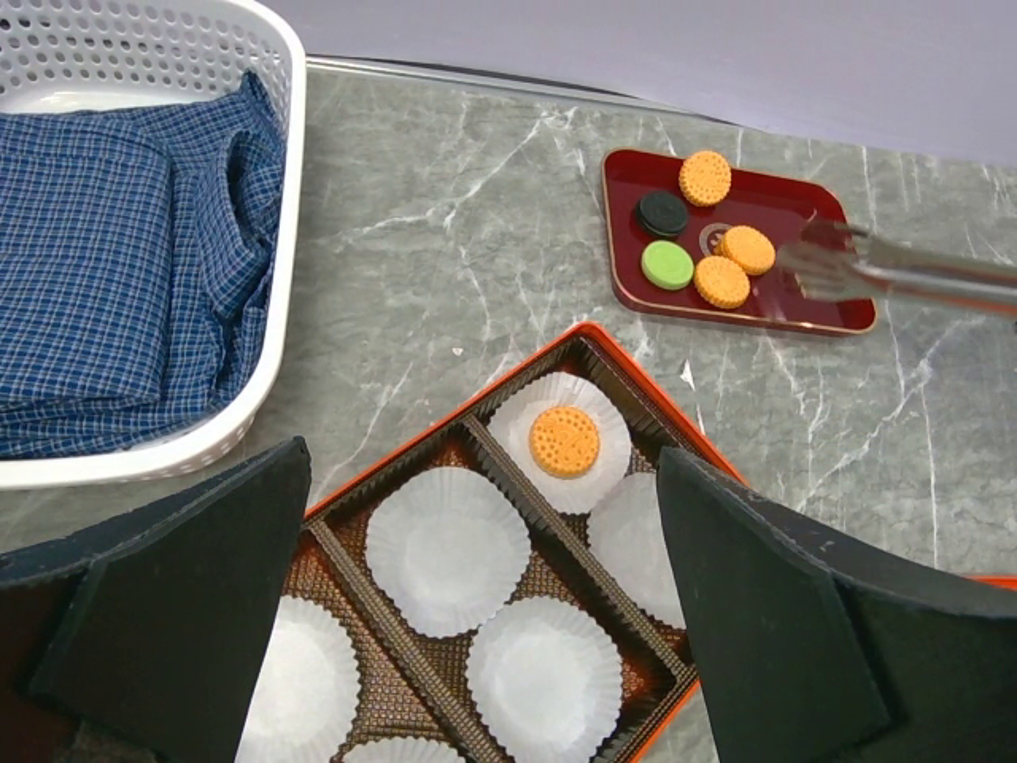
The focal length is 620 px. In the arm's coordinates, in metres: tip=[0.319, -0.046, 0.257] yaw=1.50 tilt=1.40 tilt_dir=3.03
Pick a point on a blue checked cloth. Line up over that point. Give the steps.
Blue checked cloth: pixel (153, 278)
Going straight down, the gripper lands at: (405, 613)
Gap right in the image: about -0.169 m
Gap up in the image: about 0.175 m
Image right, in the arm's axes = (cos(yaw), sin(yaw)) = (cos(1.50), sin(1.50)) = (0.071, 0.997)
Image up, in the arm's axes = (-sin(yaw), cos(yaw)) = (-0.997, 0.071)
Move = gap right * image right + gap up * image up = -0.169 * (0.071, 0.997) + 0.175 * (-0.997, 0.071) = (-0.186, -0.156) m
Target = tip + move = (0.319, -0.046) + (-0.186, -0.156) = (0.133, -0.202) m
Length of the move = sqrt((-0.186)^2 + (-0.156)^2) = 0.243 m
Lined up to begin with (within 0.02 m)? 0.243 >= 0.02, so no
